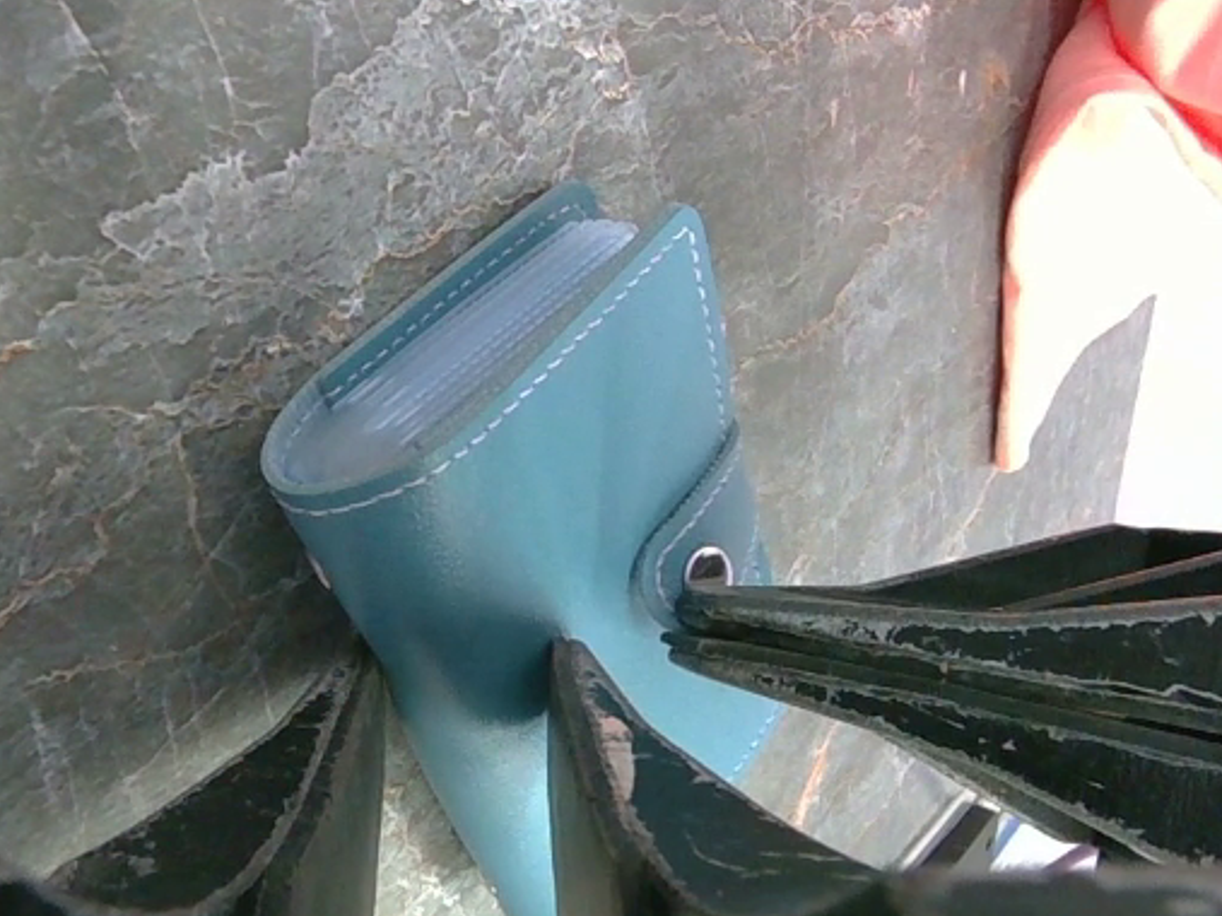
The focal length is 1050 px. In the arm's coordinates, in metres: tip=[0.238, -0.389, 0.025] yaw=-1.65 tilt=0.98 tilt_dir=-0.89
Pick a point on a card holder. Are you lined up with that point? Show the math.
Card holder: at (507, 473)
Where the gripper would land if lowered straight down: (463, 666)
Offset right in the image ≈ -0.008 m, ignoring height (the point only appears right of the landing spot because of the viewpoint)
Offset up in the image ≈ 0.032 m
Image right, in the arm's axes = (cos(yaw), sin(yaw)) = (cos(-1.65), sin(-1.65)) = (-0.079, -0.997)
Image up, in the arm's axes = (-sin(yaw), cos(yaw)) = (0.997, -0.079)
Move = offset right × image right + offset up × image up = -0.008 × (-0.079, -0.997) + 0.032 × (0.997, -0.079) = (0.033, 0.005) m
Goal = tip + move = (0.238, -0.389) + (0.033, 0.005) = (0.271, -0.384) m
Length of the move = √(0.033² + 0.005²) = 0.033 m
Lined up (within 0.02 m)? 0.033 ≥ 0.02, so no
